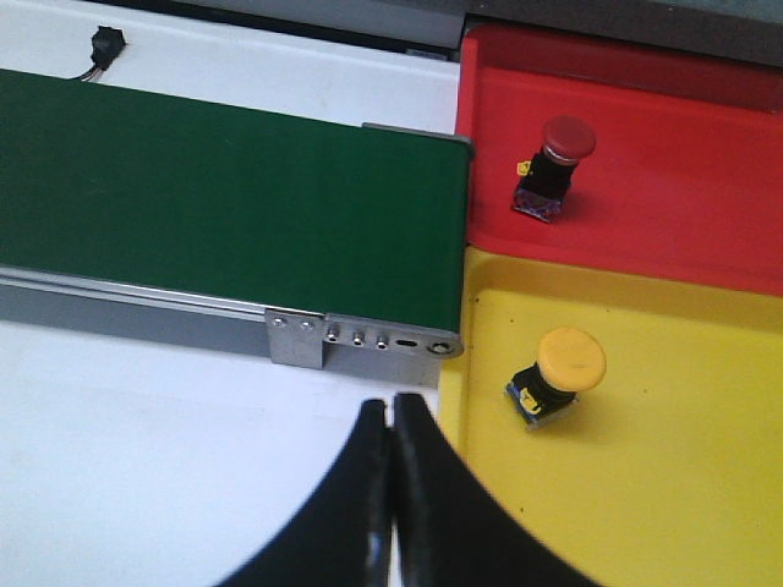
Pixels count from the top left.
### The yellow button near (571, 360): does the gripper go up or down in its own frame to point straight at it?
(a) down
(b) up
(a)

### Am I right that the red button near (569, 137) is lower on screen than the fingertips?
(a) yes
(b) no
(b)

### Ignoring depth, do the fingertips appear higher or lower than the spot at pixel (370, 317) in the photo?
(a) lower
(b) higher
(a)

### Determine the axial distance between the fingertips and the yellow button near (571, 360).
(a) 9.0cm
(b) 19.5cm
(b)

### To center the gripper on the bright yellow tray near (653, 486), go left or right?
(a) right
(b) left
(a)

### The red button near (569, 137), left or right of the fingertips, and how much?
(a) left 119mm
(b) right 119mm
(b)

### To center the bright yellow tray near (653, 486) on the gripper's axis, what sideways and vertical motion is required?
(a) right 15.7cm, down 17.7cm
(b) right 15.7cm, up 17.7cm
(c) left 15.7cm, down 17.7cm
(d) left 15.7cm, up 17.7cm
(a)

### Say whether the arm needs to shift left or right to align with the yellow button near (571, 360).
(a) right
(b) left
(a)

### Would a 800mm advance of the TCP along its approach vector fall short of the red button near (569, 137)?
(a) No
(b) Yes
(a)

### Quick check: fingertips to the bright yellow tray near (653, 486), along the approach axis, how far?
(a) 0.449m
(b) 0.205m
(b)

